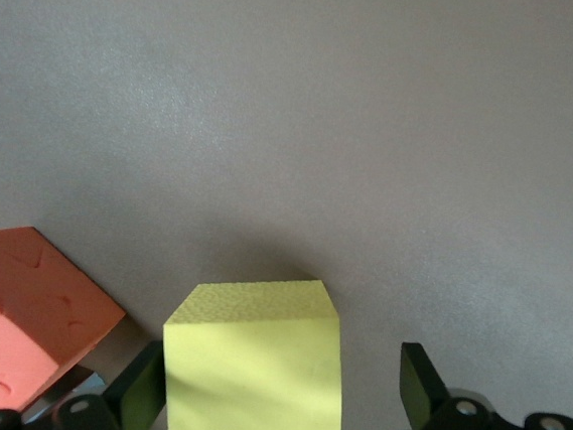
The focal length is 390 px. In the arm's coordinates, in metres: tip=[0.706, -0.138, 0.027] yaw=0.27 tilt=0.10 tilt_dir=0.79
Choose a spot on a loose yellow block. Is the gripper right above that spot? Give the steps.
Loose yellow block: at (255, 368)
Spot straight below the gripper: (285, 367)
Gap right in the picture ≈ -0.011 m
Gap up in the picture ≈ 0.013 m
Picture right, in the arm's axes = (cos(yaw), sin(yaw)) = (cos(0.27), sin(0.27)) = (0.964, 0.267)
Picture up, in the arm's axes = (-sin(yaw), cos(yaw)) = (-0.267, 0.964)
Move = gap right × picture right + gap up × picture up = -0.011 × (0.964, 0.267) + 0.013 × (-0.267, 0.964) = (-0.014, 0.010) m
Goal = tip + move = (0.706, -0.138) + (-0.014, 0.010) = (0.692, -0.128) m
Distance to move = √((-0.014)² + 0.010²) = 0.017 m
Lined up (within 0.02 m)? 0.017 < 0.02, so yes
